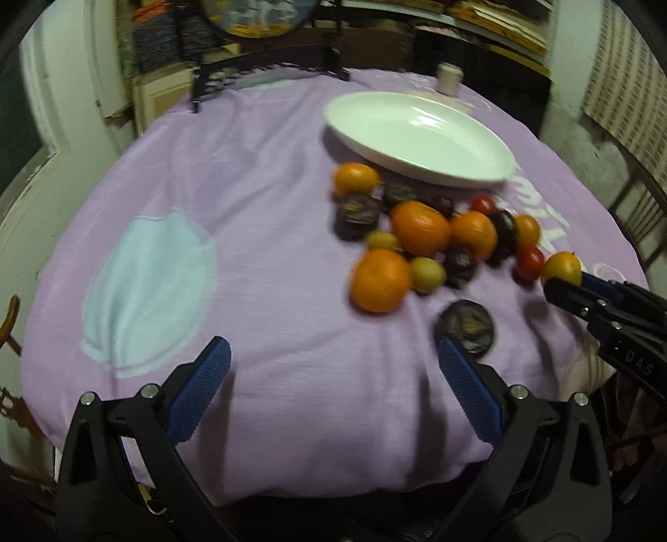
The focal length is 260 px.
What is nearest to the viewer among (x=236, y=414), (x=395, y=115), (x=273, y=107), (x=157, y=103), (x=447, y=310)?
(x=236, y=414)

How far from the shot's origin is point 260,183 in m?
0.233

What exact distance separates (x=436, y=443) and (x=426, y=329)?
72 millimetres

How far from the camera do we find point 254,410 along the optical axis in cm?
11.5

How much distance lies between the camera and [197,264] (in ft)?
0.564

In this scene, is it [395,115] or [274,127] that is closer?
[274,127]

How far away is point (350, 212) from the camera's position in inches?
7.53

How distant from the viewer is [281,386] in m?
0.124

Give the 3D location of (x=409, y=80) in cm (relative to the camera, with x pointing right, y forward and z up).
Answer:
(21.7, 57.5, 52.9)

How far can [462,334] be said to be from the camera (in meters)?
0.127

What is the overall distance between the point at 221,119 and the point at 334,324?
40.2 cm

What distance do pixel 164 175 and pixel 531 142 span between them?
652mm

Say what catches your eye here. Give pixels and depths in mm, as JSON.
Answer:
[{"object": "lone dark fruit", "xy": [468, 325], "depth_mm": 130}, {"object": "white oval plate", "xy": [417, 136], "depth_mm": 309}]

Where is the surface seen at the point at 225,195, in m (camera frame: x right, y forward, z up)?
(-0.102, 0.222, 0.065)

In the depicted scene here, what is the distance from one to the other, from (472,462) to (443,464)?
1.9 cm

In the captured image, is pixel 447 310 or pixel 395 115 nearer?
pixel 447 310

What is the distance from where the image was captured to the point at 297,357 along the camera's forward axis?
13.6 cm

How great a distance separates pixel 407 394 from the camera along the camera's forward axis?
0.404 ft
